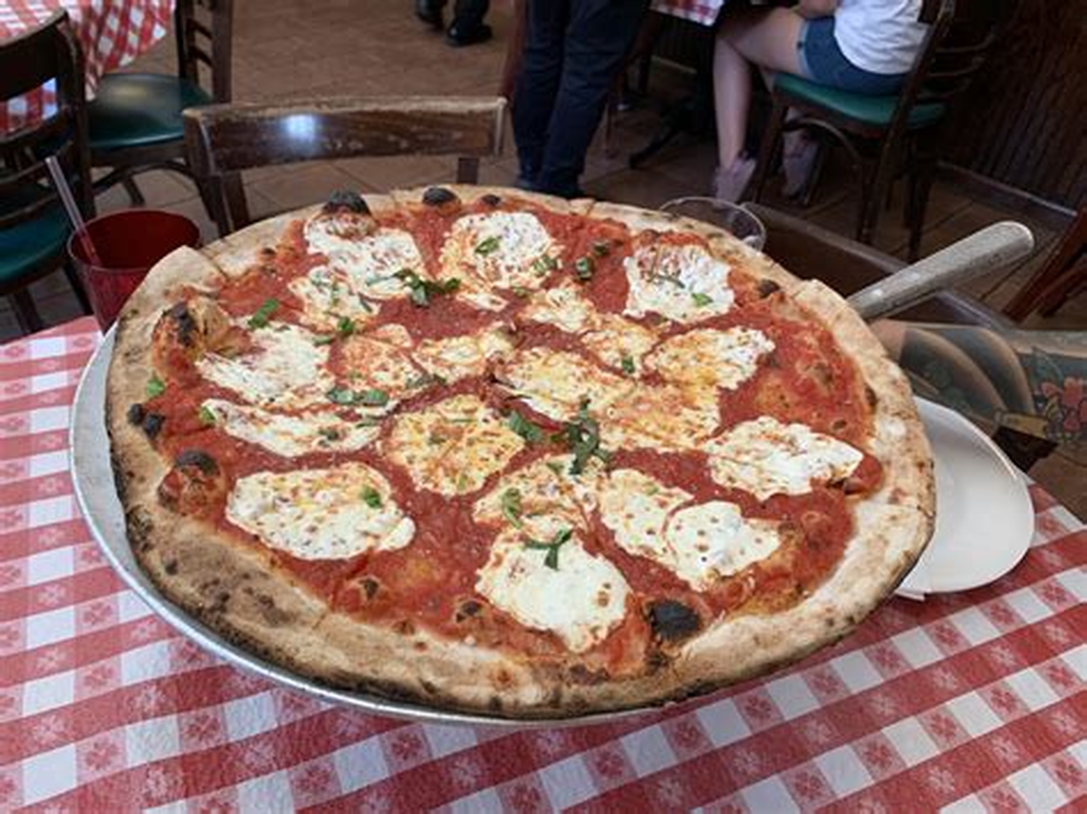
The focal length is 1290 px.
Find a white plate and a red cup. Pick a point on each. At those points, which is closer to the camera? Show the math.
White plate: pixel (971, 507), depth ≈ 76.6 cm
Red cup: pixel (127, 255), depth ≈ 84.5 cm
Depths: 76.6 < 84.5
Closer: white plate
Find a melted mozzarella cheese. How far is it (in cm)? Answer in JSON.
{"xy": [319, 512], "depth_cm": 68.8}
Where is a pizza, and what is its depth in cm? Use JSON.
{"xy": [514, 455], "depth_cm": 75.2}
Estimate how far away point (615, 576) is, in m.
0.68
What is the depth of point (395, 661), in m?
0.61
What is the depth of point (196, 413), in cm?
72.9
